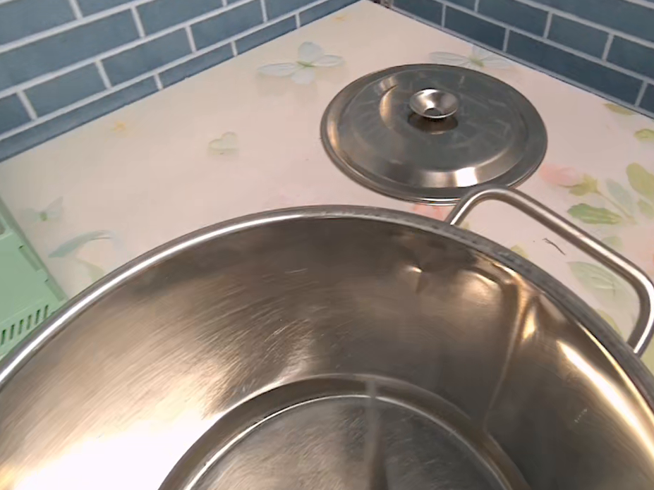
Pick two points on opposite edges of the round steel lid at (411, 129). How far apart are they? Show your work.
Actual span ≈ 25.8 cm
Opposite edges: (323, 117), (545, 149)
Span in pixels = √((545 − 323)² + (149 − 117)²) = 224 px
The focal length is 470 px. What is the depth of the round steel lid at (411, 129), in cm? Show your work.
Distance = focal length × actual span ÷ span in pixels = 470 × 25.8 ÷ 224 = 54.1 cm
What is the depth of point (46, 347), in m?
0.183
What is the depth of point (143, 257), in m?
0.203
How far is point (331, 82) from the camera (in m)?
0.626
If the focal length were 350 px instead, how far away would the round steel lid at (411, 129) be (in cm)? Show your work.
Distance = focal length × actual span ÷ span in pixels = 350 × 25.8 ÷ 224 = 40.3 cm
